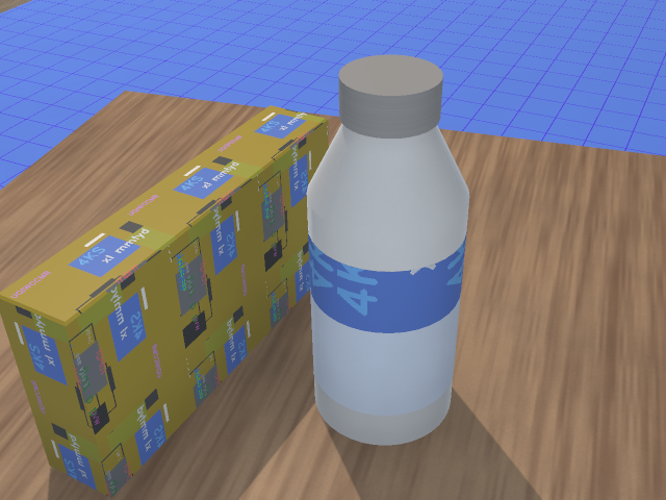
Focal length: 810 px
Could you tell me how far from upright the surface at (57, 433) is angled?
0 degrees
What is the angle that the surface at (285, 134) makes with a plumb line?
90 degrees
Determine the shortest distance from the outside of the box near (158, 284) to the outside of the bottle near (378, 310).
3.1cm
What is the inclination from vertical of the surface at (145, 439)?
0 degrees
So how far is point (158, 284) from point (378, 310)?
7.0cm
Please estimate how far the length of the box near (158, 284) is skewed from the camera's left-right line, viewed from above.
61 degrees
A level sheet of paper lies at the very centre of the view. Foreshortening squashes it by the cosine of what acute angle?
55 degrees
